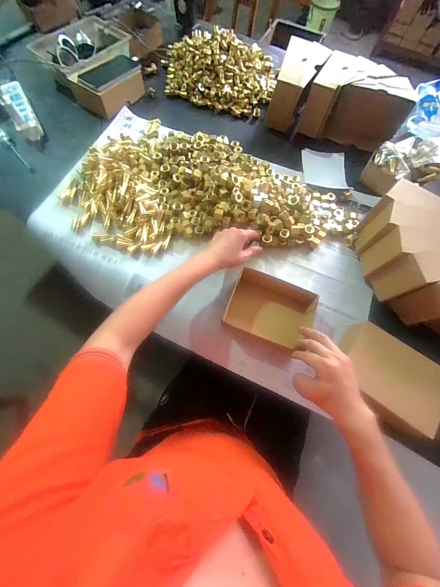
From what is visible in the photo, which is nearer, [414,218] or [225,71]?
[414,218]

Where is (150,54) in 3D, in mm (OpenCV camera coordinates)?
(-219, -751, 688)

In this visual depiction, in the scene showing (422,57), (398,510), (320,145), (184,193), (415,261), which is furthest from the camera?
(422,57)

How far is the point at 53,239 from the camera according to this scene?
0.49 metres

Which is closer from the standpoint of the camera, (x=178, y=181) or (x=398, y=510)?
(x=398, y=510)

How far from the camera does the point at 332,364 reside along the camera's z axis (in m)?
0.31

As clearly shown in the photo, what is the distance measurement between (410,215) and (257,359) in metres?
0.38

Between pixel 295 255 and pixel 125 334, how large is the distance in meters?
0.39

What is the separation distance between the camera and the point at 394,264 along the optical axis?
39.7cm

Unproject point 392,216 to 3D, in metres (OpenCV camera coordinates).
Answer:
(0.312, -0.140, 0.396)

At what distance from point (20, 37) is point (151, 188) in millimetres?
808

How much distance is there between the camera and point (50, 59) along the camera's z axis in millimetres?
610

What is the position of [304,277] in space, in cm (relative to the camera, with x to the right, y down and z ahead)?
(18.7, -3.6, 48.4)

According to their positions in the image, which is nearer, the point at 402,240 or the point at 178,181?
the point at 402,240

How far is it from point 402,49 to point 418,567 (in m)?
2.96

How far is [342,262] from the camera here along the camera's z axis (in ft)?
1.64

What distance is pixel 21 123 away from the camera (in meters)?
0.57

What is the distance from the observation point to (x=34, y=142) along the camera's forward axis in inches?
22.97

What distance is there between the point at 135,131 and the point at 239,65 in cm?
37.1

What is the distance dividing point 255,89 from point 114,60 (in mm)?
413

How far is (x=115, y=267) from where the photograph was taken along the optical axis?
1.567 ft

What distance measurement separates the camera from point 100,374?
0.26 meters

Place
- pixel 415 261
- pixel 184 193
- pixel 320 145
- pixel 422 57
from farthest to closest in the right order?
pixel 422 57 → pixel 320 145 → pixel 184 193 → pixel 415 261
